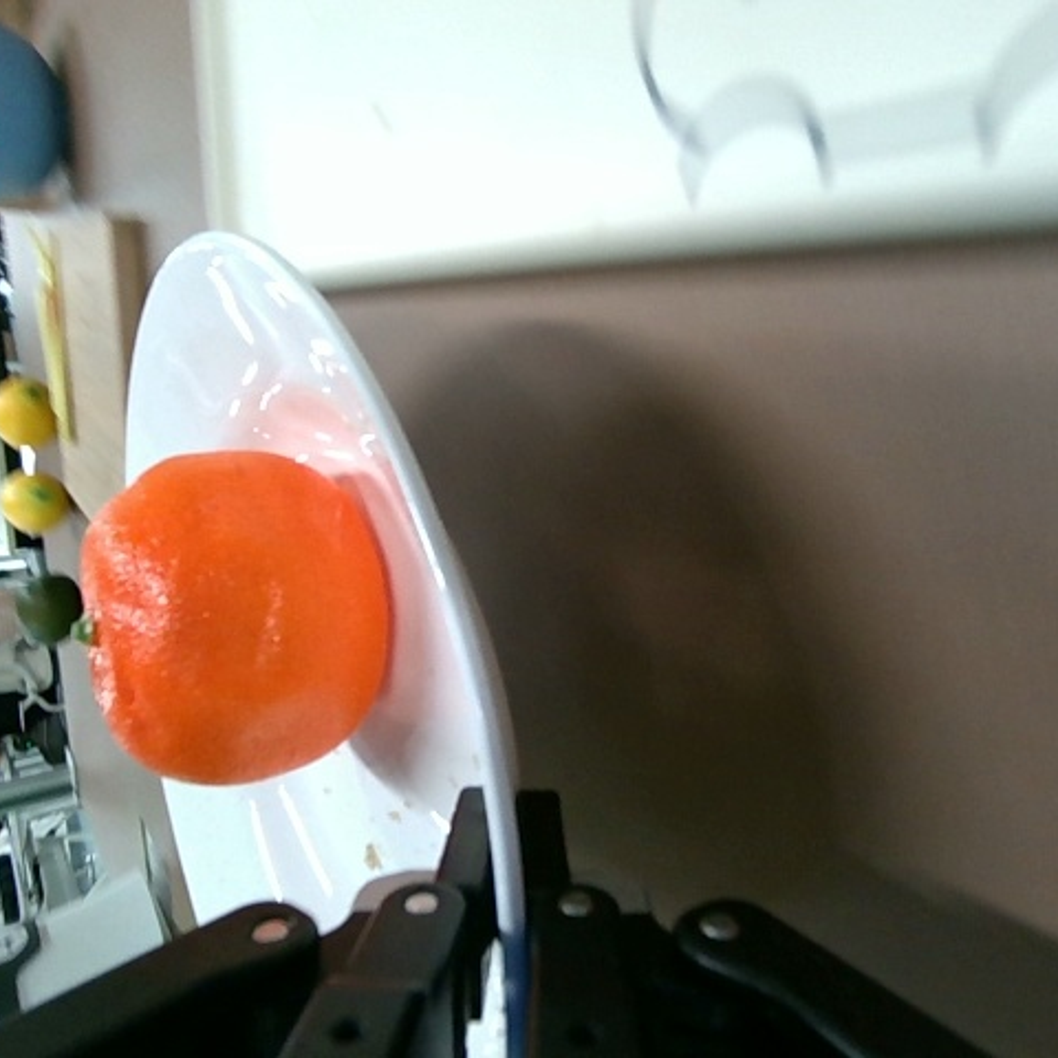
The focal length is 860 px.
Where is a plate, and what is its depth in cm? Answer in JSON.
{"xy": [247, 362], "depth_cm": 21.3}
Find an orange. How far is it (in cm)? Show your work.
Location: (232, 574)
Edges: (220, 451), (255, 778)
Size in the image = sqrt((255 - 220)^2 + (778 - 451)^2) = 329 px
Real size: about 7.2 cm
Depth = focal length * real size / size in the image = 860 * 7.2 / 329 = 18.8 cm
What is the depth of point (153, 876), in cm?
74.8
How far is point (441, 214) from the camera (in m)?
0.225
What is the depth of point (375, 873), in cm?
21.5
